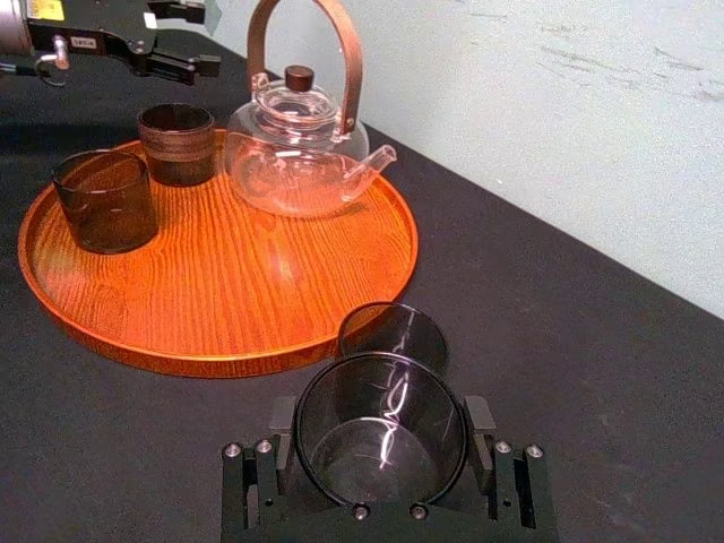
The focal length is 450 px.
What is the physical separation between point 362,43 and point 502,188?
276 mm

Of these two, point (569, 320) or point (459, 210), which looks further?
point (459, 210)

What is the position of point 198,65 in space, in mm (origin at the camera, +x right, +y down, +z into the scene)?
(-153, -197, 407)

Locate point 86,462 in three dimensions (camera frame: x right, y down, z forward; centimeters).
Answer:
(-15.1, 10.0, 24.0)

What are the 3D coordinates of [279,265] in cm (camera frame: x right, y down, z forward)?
(-7.2, -1.1, 37.9)

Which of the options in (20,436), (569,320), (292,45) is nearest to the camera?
(20,436)

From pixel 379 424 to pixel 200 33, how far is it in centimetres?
91.7

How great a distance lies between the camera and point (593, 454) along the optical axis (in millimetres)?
286

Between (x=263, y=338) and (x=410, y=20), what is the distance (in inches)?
17.10

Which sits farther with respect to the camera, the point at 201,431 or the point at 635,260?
the point at 635,260

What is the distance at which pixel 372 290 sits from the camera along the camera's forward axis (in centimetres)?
37.1

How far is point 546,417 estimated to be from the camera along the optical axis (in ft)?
0.99

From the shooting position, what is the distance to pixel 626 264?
1.543 ft

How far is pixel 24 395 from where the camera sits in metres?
0.26

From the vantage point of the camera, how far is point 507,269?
0.42 metres

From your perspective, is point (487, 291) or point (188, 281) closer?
point (188, 281)

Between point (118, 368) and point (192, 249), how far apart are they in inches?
4.95

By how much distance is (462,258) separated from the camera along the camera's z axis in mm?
427

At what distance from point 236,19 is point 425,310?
0.69m

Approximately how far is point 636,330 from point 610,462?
144 millimetres

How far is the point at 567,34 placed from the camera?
1.383ft

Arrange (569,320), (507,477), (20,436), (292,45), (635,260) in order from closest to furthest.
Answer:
(507,477) < (20,436) < (569,320) < (635,260) < (292,45)

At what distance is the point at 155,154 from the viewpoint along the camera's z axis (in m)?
0.42
